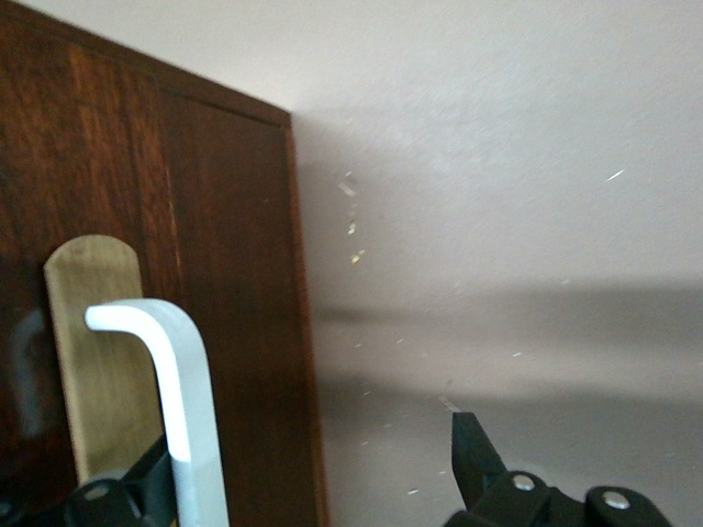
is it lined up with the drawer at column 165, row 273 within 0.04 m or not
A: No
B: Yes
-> A
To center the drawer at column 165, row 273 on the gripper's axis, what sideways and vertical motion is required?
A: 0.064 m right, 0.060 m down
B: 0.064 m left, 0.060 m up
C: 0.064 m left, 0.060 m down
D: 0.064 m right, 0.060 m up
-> B
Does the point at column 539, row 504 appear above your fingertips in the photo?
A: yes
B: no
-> B
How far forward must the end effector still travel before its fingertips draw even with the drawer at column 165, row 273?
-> 0.007 m
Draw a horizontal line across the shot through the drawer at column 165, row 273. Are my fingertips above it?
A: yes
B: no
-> B
